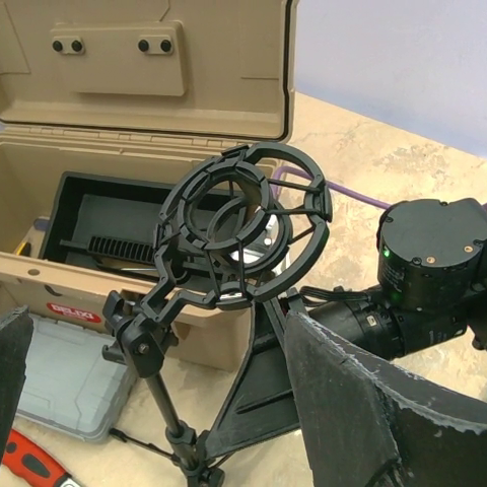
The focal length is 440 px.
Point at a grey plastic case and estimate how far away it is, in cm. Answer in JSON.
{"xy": [78, 385], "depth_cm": 48.0}
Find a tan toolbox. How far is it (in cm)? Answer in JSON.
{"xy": [135, 85], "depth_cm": 56.8}
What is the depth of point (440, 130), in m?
0.776
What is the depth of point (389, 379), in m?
0.087
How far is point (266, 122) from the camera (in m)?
0.542
